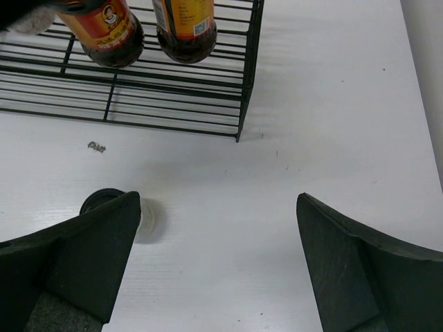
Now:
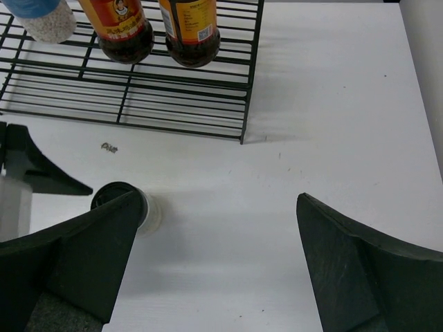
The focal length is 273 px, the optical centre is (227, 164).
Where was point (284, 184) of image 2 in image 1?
[282, 183]
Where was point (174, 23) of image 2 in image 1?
[168, 15]
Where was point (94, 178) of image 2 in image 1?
[81, 179]
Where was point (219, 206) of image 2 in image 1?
[215, 207]
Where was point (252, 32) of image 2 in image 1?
[247, 24]
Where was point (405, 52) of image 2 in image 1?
[404, 44]
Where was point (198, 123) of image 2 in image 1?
[191, 120]
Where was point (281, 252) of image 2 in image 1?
[279, 254]
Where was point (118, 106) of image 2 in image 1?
[105, 102]
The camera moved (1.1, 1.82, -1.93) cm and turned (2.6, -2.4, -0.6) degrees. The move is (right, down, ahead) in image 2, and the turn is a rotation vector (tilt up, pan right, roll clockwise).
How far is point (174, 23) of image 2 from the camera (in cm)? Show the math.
Same point in image 1: (168, 15)
Lens distortion: small
Corrected for the turn = (168, 15) rotated by (-2.6, 2.4, 0.6) degrees = (183, 31)
Parallax in x = 183 - 174 = 9 px, too small to triangulate
Depth: about 26.9 cm
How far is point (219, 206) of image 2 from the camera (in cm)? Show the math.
Same point in image 1: (215, 207)
Lens distortion: small
Corrected for the turn = (215, 207) rotated by (-2.6, 2.4, 0.6) degrees = (226, 220)
Parallax in y = 220 - 206 = 14 px
Pixels from centre = 220 - 164 = 56 px
Depth = (focal length * move down - pixels from centre * move ahead) / parallax = (273 * 1.82 - 56 * (-1.93)) / 14 = (496.86 - (-108.08)) / 14 = 604.94 / 14 = 43.2 cm
